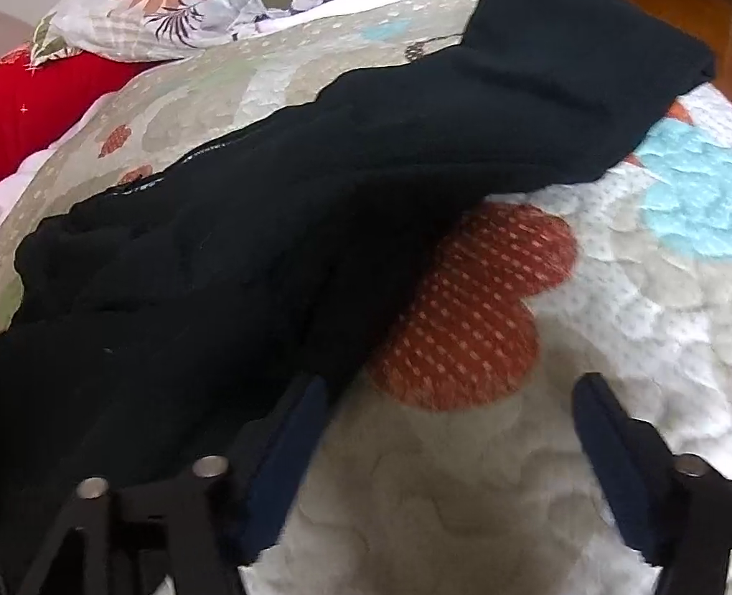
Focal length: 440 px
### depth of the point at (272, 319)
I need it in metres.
0.144 m

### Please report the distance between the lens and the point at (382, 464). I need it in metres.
0.129 m

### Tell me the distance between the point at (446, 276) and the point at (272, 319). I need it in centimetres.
6.4 cm

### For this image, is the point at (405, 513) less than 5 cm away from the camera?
No

